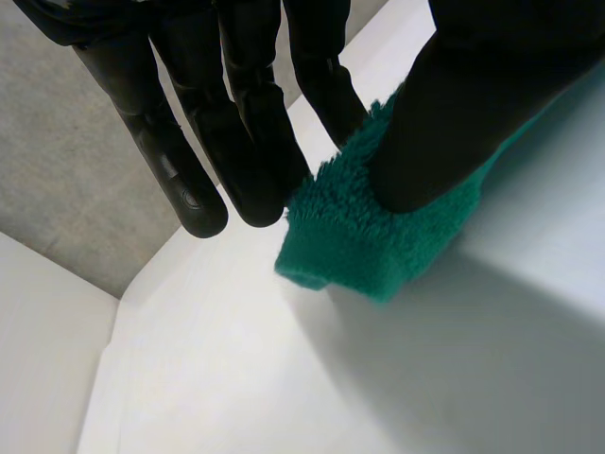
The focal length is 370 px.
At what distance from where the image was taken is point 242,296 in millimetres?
327

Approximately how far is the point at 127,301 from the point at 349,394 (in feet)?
1.73

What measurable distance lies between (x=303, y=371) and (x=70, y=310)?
46.7 centimetres

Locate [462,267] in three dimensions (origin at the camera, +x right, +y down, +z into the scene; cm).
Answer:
(8.0, 1.9, 18.7)

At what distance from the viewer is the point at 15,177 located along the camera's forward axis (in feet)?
1.83

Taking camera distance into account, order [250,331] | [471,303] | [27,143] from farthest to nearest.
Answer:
[27,143]
[250,331]
[471,303]

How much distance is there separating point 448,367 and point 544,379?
0.04 meters

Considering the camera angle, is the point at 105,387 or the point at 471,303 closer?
the point at 471,303

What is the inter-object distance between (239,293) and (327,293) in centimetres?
11.6

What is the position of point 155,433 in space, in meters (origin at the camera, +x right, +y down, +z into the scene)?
(-0.114, 0.157, 0.284)

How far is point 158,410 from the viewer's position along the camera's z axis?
304mm

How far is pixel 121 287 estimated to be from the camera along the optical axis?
2.173 ft

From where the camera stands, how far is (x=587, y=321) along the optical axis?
0.444ft

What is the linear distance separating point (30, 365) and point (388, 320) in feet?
1.39

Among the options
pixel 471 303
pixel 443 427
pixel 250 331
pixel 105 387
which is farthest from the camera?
pixel 105 387

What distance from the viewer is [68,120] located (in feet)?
1.82

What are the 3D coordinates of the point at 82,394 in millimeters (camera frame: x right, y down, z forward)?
(-257, 192, 427)

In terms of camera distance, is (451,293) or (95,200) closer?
(451,293)

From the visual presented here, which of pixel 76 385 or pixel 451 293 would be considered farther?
pixel 76 385

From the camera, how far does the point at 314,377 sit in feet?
0.68

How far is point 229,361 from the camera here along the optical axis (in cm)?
27.7

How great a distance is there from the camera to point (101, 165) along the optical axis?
1.935ft

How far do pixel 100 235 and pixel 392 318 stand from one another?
0.58m
